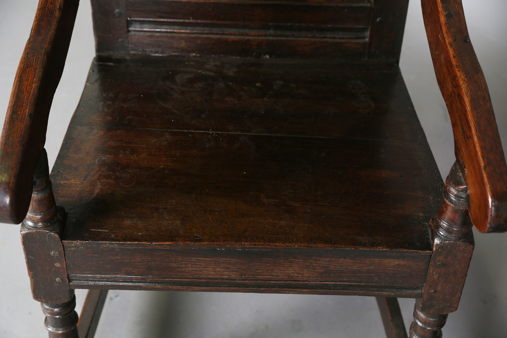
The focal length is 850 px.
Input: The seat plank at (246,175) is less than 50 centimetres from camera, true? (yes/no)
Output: no
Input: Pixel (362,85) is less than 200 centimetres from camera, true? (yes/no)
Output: yes
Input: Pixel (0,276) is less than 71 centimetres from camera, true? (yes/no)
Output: no
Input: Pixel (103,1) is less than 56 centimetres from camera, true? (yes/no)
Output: no
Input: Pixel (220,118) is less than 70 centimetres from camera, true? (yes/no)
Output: no
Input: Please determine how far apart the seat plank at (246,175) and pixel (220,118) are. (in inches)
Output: about 5.4 inches
